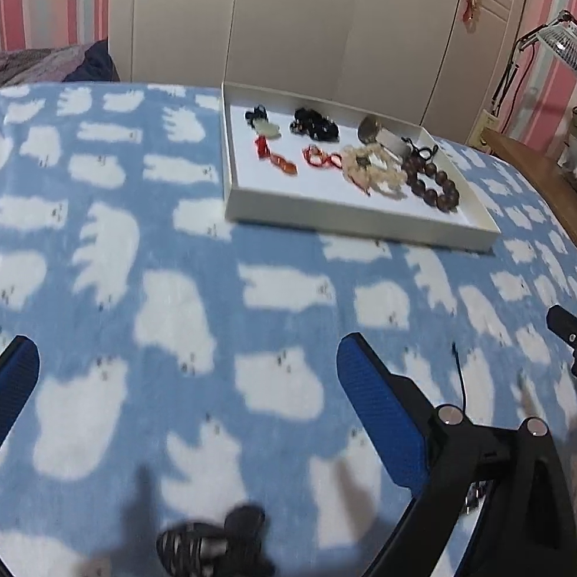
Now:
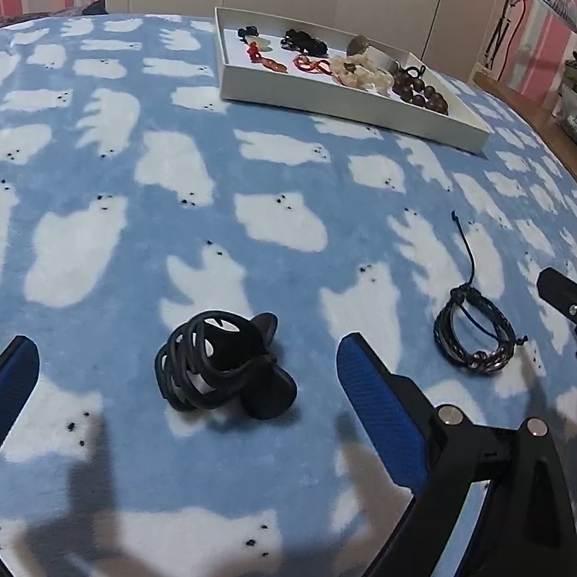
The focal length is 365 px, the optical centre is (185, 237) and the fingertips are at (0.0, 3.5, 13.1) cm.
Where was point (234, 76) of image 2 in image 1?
[241, 198]
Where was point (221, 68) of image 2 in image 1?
[228, 183]
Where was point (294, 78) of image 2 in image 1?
[305, 197]
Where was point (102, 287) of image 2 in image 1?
[106, 462]
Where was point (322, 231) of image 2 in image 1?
[319, 394]
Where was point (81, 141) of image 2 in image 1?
[78, 282]
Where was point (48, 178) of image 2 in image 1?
[45, 331]
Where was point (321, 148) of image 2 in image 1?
[327, 283]
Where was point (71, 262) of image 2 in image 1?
[74, 436]
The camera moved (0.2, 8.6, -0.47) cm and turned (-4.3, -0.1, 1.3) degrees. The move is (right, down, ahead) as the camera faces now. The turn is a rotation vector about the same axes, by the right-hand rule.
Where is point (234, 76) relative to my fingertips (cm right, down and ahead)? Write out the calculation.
Same point in image 1: (241, 198)
Lens distortion: too large to triangulate
Depth ≈ 29.5 cm
Right of the camera ≈ 4.3 cm
Down from the camera ≈ -14.1 cm
From the fingertips = (right, down, depth) − fingertips = (4.3, -14.1, 29.5) − (0.0, 3.5, 13.1) = (4.3, -17.6, 16.4) cm
Would the fingertips close on that exact spot? no
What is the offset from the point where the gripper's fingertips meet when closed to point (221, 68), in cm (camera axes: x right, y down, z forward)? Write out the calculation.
Same point in image 1: (228, 183)
Lens distortion: too large to triangulate
Depth ≈ 30.5 cm
Right of the camera ≈ 3.3 cm
Down from the camera ≈ -15.3 cm
From the fingertips = (right, down, depth) − fingertips = (3.3, -15.3, 30.5) − (0.0, 3.5, 13.1) = (3.3, -18.8, 17.4) cm
Would the fingertips close on that exact spot? no
